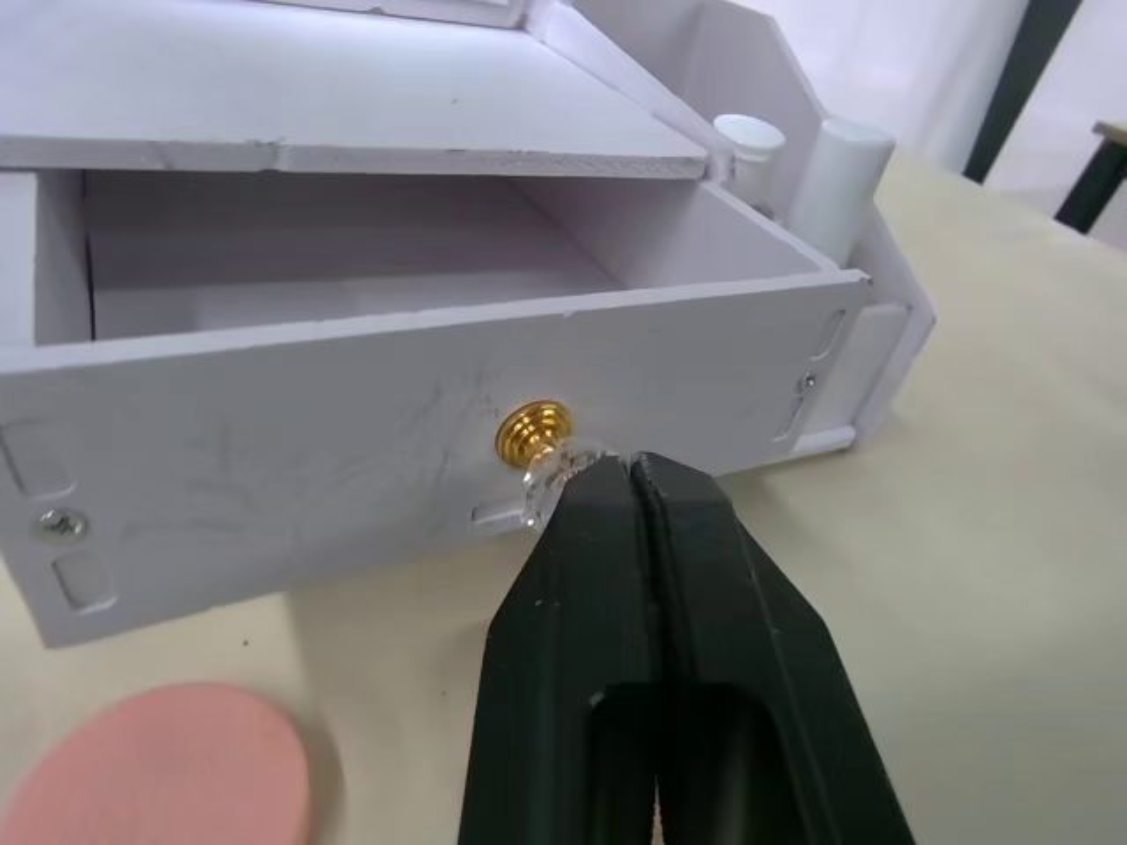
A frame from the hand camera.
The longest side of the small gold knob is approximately 13 mm.
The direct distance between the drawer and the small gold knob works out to 20 mm.
